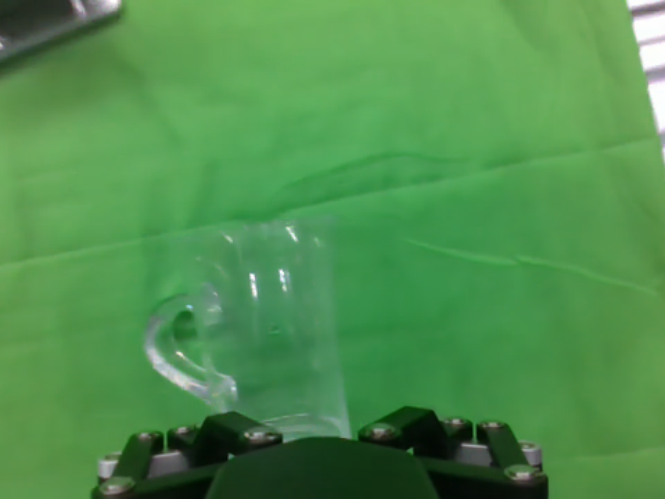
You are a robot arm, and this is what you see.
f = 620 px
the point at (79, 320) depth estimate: 37.6 centimeters
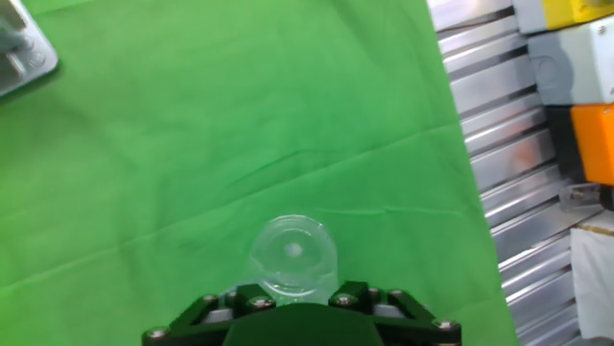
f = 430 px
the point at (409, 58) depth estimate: 38.5 centimeters
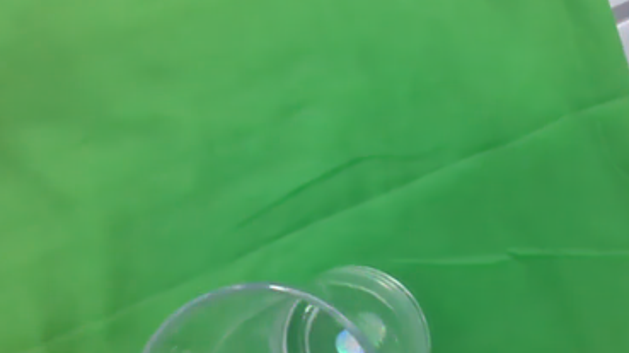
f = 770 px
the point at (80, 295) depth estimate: 35.7 centimeters
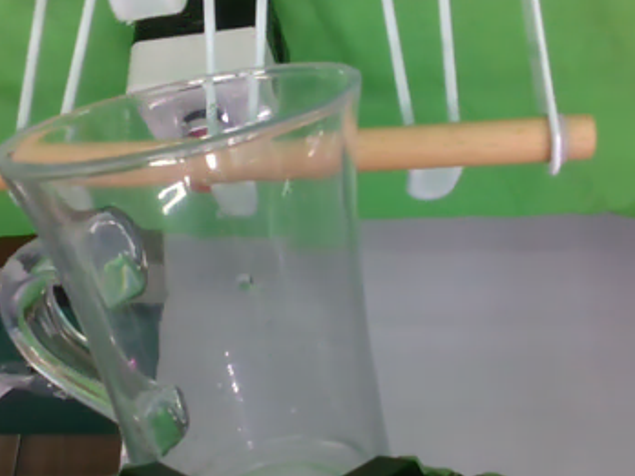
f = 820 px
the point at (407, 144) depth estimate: 25.6 centimeters
